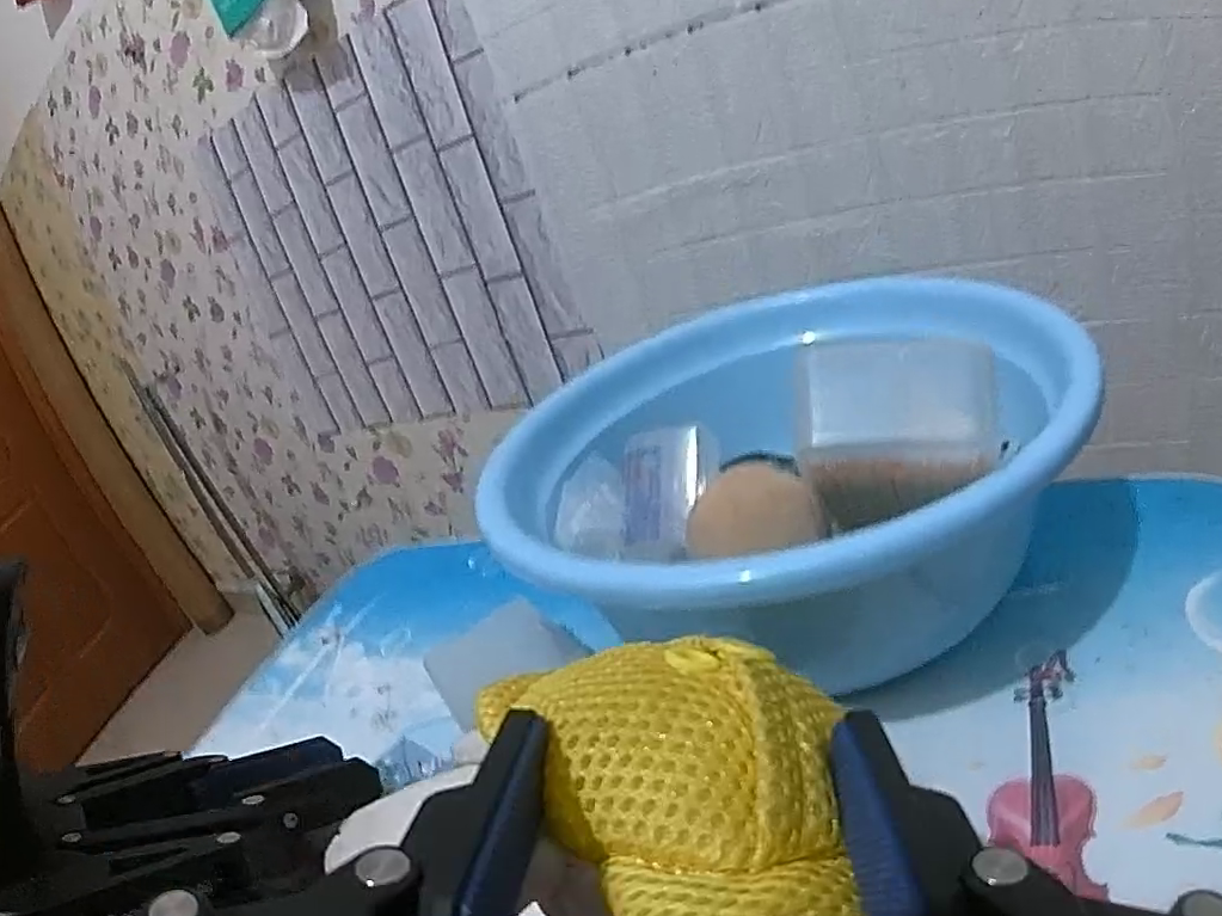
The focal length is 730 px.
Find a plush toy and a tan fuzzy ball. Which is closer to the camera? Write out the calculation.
Plush toy: at (700, 804), depth ≈ 10.9 cm
Tan fuzzy ball: at (755, 512), depth ≈ 21.2 cm
Depths: 10.9 < 21.2
Closer to the camera: plush toy
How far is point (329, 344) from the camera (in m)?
1.07
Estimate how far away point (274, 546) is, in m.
1.55
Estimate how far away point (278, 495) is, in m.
1.41
